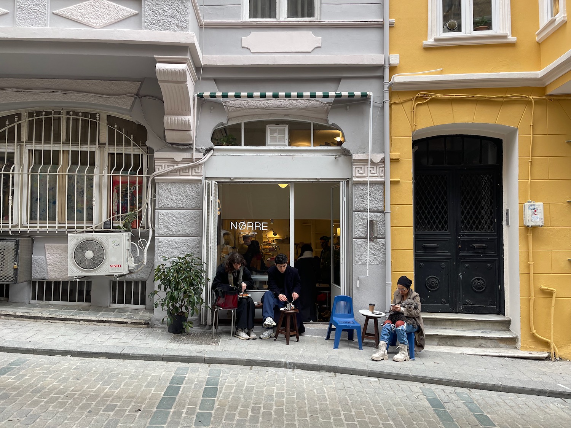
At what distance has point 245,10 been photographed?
743cm

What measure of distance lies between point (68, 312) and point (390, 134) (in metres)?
6.54

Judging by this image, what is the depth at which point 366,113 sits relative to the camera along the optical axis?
283 inches

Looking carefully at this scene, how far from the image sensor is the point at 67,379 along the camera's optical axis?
492 cm

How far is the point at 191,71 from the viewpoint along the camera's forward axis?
265 inches

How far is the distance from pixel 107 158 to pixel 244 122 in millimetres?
2737

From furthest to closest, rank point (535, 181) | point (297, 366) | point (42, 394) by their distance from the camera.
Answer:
point (535, 181) → point (297, 366) → point (42, 394)

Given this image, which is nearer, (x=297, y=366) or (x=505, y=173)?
(x=297, y=366)

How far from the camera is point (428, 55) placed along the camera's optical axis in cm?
702

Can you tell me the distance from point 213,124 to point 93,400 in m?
4.73

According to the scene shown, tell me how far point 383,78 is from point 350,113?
0.81 m

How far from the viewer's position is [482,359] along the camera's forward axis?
625 centimetres

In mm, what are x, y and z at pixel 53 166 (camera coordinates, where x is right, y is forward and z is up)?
(-4444, 7801, 917)

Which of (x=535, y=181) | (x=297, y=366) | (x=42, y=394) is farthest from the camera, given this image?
(x=535, y=181)

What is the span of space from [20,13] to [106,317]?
199 inches

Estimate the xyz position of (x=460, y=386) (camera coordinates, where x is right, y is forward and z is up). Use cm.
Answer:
(226, 528, -224)

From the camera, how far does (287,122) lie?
7582mm

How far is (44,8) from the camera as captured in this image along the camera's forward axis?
20.4ft

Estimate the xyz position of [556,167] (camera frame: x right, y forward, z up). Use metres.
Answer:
(4.44, 6.69, 0.76)

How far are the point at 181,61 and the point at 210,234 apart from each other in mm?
2837

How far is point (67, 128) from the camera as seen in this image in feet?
25.7
